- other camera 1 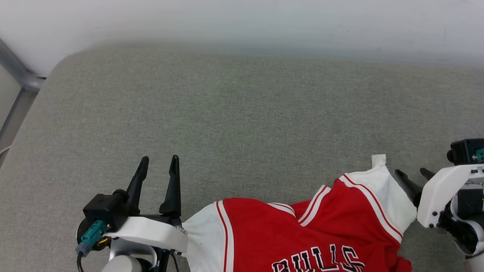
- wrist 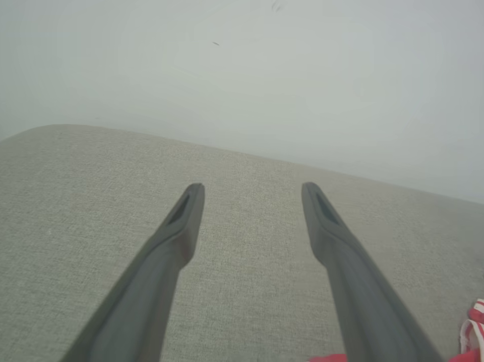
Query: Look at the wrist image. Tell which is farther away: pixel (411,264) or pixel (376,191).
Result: Pixel (376,191), by depth.
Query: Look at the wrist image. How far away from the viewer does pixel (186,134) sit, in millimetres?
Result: 629 millimetres or so.
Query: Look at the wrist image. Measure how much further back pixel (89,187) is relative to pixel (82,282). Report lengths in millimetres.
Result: I'd say 98 millimetres.
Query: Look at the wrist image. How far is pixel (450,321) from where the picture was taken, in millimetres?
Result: I'd estimate 233 millimetres.
